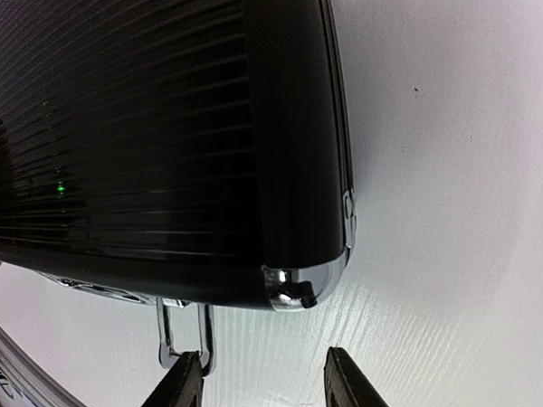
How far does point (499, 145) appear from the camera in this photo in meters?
0.098

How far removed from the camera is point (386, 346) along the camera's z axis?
125 mm

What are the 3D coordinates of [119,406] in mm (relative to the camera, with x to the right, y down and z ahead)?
(-133, 178, 209)

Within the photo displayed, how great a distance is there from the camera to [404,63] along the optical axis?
106 mm

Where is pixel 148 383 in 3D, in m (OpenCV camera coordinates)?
(-0.087, 0.129, 0.185)

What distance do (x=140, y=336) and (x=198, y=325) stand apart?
5.2 centimetres

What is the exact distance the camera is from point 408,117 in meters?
0.109

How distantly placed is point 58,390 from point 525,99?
45.5 centimetres

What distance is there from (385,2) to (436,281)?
0.384 feet

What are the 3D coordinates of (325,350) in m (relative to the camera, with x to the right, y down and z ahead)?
(0.026, 0.070, 0.136)

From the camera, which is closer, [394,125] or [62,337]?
[394,125]

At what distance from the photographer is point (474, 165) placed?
0.103m

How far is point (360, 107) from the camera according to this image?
11.5 centimetres

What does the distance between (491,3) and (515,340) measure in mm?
148

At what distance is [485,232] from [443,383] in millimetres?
76

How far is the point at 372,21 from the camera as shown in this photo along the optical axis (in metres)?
0.107

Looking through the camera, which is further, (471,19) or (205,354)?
(205,354)

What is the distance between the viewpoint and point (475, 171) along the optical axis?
103 mm

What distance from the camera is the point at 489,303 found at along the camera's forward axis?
10.7 cm

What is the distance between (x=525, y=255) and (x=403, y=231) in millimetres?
58

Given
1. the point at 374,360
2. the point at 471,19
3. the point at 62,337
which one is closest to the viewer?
the point at 471,19

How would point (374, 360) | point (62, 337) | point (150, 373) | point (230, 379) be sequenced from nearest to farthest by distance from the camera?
point (374, 360)
point (230, 379)
point (150, 373)
point (62, 337)

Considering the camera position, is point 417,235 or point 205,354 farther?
point 205,354
